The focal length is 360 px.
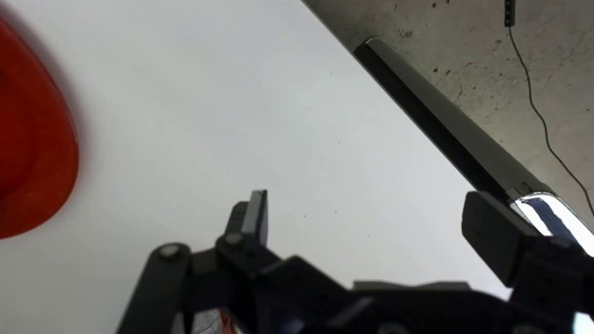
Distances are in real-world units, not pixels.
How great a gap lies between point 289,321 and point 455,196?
322 millimetres

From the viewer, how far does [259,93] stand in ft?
0.983

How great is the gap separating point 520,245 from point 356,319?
0.082 metres

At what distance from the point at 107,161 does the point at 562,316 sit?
1.113ft

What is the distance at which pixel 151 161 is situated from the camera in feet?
1.075

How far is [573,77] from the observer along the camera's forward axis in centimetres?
152.5

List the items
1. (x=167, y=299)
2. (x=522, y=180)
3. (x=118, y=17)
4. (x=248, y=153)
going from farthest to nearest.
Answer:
(x=522, y=180) > (x=248, y=153) > (x=118, y=17) > (x=167, y=299)

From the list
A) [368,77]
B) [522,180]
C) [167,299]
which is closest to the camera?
[167,299]

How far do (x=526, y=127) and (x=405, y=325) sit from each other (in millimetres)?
1901

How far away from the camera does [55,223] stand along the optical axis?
359mm

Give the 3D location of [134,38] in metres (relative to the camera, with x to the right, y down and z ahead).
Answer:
(-0.123, -0.097, 0.270)

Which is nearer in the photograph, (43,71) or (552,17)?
(43,71)

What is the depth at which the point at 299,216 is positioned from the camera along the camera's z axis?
0.374m

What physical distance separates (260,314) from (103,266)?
36.4 centimetres

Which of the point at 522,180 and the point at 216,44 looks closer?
the point at 216,44

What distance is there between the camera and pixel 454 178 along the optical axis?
0.361m

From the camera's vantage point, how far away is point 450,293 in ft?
0.314

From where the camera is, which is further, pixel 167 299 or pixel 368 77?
pixel 368 77

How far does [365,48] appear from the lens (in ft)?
4.300

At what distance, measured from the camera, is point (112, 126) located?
0.306m

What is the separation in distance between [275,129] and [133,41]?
131 mm

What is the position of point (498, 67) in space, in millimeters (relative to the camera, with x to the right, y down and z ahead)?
(836, -411, 1479)

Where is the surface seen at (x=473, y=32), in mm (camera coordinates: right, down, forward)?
(687, -523, 1390)
